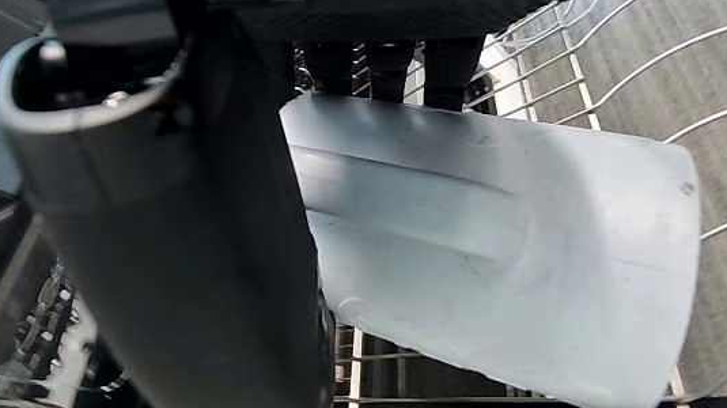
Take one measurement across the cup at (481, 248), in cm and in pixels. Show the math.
Real size ≈ 6.5 cm
Opposite edges: (464, 368), (501, 119)
Apparent size = sqrt((501 - 464)^2 + (368 - 119)^2) = 252 px
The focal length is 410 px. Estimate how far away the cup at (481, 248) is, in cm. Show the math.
Depth = focal length * real size / apparent size = 410 * 6.5 / 252 = 10.6 cm
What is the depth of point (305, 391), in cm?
7.5
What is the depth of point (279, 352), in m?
0.067
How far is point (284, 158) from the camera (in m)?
0.063
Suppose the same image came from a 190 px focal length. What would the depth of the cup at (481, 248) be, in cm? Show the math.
Depth = focal length * real size / apparent size = 190 * 6.5 / 252 = 4.9 cm
